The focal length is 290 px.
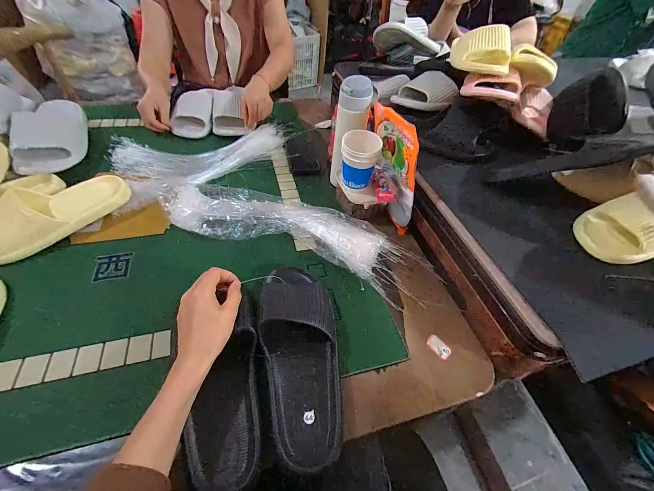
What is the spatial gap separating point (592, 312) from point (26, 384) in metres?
0.811

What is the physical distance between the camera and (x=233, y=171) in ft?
2.297

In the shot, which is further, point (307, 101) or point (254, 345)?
point (307, 101)

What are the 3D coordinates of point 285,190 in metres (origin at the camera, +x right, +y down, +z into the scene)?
(-0.097, -0.127, 0.671)

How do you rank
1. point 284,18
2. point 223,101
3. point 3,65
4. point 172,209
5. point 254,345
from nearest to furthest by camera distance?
1. point 254,345
2. point 172,209
3. point 223,101
4. point 284,18
5. point 3,65

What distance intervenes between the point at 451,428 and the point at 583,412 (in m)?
0.414

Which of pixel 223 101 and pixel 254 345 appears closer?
pixel 254 345

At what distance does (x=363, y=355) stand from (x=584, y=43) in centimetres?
213.7

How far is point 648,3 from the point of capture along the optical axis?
4.428 ft

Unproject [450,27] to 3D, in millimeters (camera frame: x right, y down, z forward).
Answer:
(441, -775, 1027)

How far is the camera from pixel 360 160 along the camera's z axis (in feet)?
1.708

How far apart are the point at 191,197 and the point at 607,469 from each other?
3.424 feet

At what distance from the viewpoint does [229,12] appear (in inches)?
36.33

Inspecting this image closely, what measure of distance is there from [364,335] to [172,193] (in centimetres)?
42.3

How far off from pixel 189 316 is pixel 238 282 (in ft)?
0.272

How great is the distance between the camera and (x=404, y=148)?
496 millimetres

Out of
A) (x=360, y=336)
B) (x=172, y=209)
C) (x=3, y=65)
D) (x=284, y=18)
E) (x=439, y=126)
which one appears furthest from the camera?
(x=3, y=65)

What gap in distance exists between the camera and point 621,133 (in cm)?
51.4

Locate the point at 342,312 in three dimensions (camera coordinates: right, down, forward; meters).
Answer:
(0.025, 0.110, 0.472)

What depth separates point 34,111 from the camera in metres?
0.717

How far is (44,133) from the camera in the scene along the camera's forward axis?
74.9 centimetres

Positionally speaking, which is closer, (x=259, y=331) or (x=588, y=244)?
(x=259, y=331)

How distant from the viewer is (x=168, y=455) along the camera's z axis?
292 mm
